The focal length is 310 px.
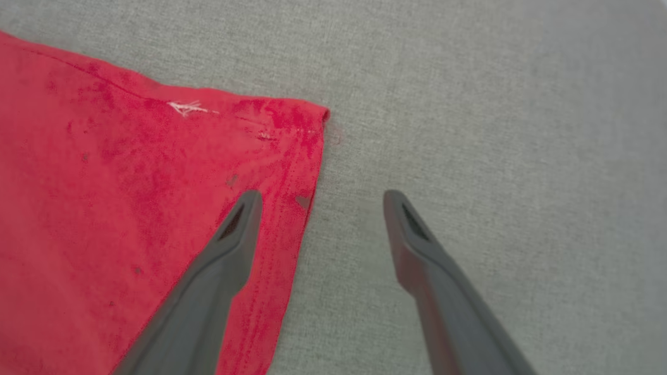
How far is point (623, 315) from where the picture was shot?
19.6cm

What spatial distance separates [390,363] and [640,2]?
0.349 meters

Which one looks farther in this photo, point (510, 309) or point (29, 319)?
point (510, 309)

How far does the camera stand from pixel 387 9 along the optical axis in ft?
0.652

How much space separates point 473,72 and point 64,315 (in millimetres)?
266

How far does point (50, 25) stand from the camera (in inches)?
6.34

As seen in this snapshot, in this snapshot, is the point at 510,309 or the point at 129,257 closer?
the point at 129,257

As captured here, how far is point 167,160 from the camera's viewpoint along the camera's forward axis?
155 millimetres

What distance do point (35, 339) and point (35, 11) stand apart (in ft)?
0.589

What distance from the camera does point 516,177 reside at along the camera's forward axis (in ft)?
0.636

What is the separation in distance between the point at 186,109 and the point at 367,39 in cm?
11.5

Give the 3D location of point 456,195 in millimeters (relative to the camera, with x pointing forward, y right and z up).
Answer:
(185, 71, -4)

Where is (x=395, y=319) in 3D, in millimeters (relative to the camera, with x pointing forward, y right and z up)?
(170, 33, -71)

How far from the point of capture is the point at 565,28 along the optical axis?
0.735 ft

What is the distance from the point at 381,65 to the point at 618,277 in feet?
0.664

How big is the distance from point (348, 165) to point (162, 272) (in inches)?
4.35

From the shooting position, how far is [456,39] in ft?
0.667

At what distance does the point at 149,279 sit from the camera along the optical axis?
147 mm

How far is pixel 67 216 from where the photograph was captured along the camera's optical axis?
144 millimetres

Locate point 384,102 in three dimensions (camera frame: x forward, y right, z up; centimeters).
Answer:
(18.6, 3.0, 5.1)
